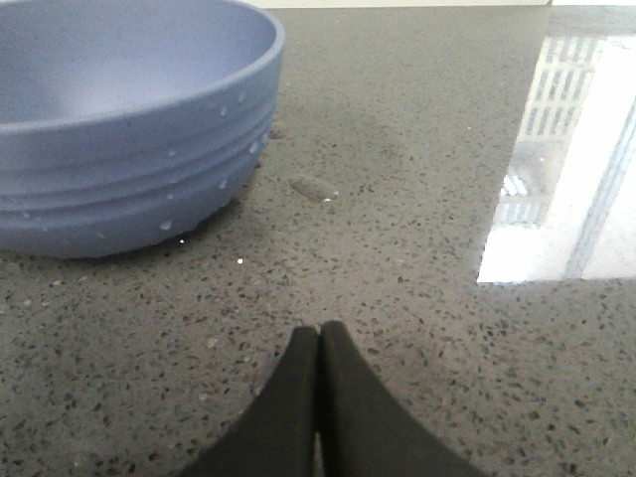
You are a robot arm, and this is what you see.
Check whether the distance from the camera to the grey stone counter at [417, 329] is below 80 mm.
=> No
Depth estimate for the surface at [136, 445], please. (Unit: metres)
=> 0.131 m
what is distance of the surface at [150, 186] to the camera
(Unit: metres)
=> 0.141 m
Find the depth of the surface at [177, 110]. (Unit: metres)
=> 0.127 m
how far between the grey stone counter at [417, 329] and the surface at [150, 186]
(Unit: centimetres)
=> 9.7 cm
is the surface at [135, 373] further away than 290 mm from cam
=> No
